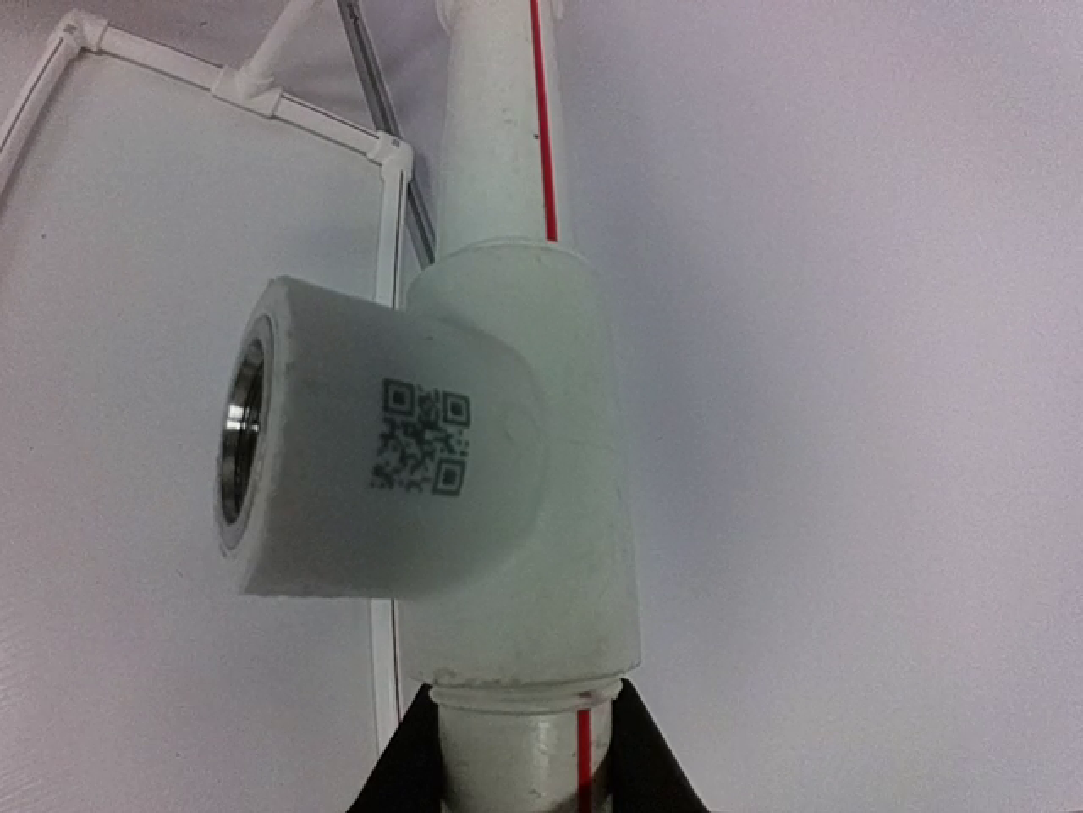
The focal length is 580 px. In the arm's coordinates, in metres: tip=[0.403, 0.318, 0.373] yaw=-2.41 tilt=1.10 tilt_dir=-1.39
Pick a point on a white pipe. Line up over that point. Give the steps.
White pipe: at (508, 754)
Where the gripper would land: (153, 625)
Error right in the picture ≈ -0.020 m (as if seen from straight overhead; perspective puts the point's pixel right of the landing spot)
Error up in the picture ≈ -0.006 m
Picture right, in the arm's axes = (cos(yaw), sin(yaw)) = (cos(-2.41), sin(-2.41)) = (-0.744, -0.668)
Picture up, in the arm's axes = (-sin(yaw), cos(yaw)) = (0.668, -0.744)
Move = error right × picture right + error up × picture up = -0.020 × (-0.744, -0.668) + (-0.006) × (0.668, -0.744) = (0.011, 0.018) m
Target = tip + move = (0.403, 0.318) + (0.011, 0.018) = (0.414, 0.336) m
Distance to move = √(0.011² + 0.018²) = 0.021 m
Lined up already (within 0.02 m)? 0.021 ≥ 0.02, so no
